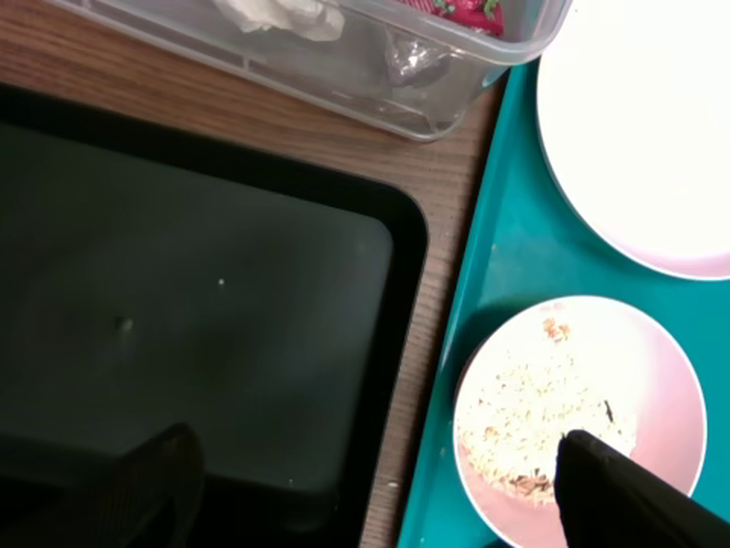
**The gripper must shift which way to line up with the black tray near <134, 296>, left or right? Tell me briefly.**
With respect to the fingers, the black tray near <134, 296> is located on the left.

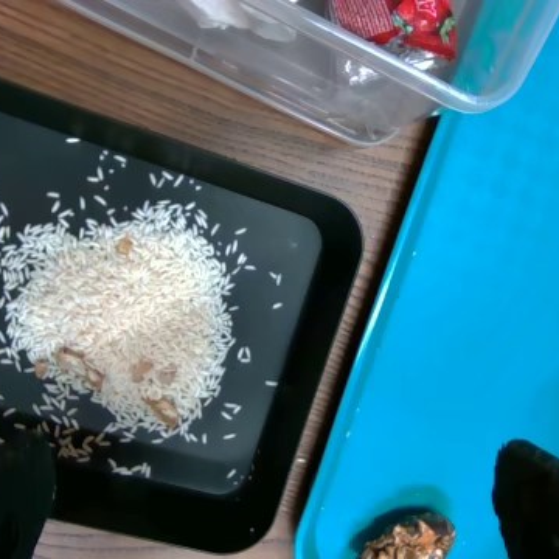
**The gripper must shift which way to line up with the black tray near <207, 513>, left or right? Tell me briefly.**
With respect to the fingers, the black tray near <207, 513> is located on the left.

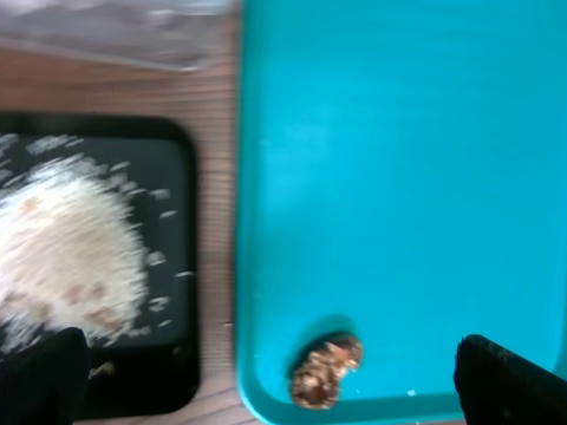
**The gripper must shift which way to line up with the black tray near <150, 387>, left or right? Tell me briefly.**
With respect to the fingers, the black tray near <150, 387> is located on the left.

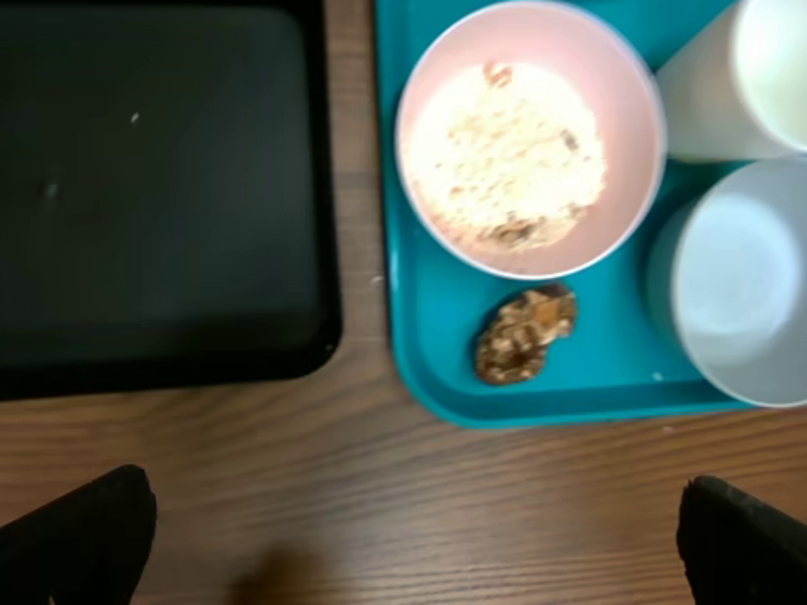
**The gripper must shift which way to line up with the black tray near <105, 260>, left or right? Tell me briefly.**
With respect to the fingers, the black tray near <105, 260> is located on the left.

